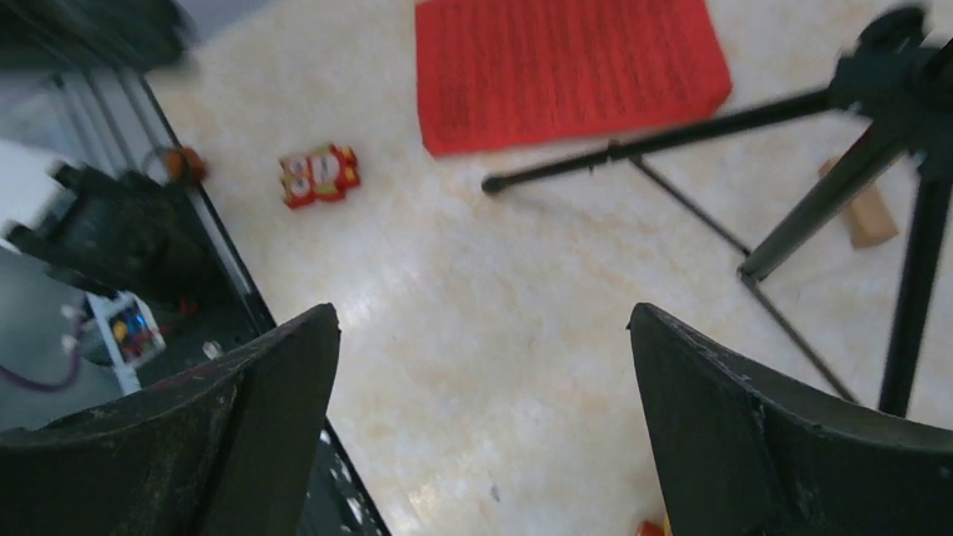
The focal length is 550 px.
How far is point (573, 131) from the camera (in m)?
0.51
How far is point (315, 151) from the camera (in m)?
0.51
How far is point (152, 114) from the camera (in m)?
0.57
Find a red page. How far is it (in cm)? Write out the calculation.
Location: (570, 58)
Opposite edges: (418, 81), (715, 35)
Size in pixels = √((715 − 418)² + (81 − 35)²) = 301 px
Real size ≈ 29.7 cm
Depth = focal length × real size ÷ size in pixels = 550 × 29.7 ÷ 301 = 54.3 cm
